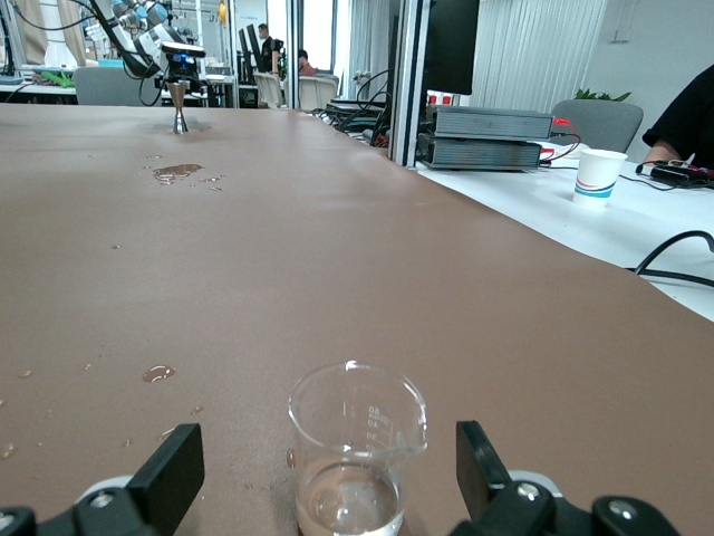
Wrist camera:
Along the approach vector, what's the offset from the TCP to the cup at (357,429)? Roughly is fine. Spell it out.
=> Six centimetres.
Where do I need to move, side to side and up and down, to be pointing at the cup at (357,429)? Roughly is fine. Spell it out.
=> Right by one centimetre and down by three centimetres.
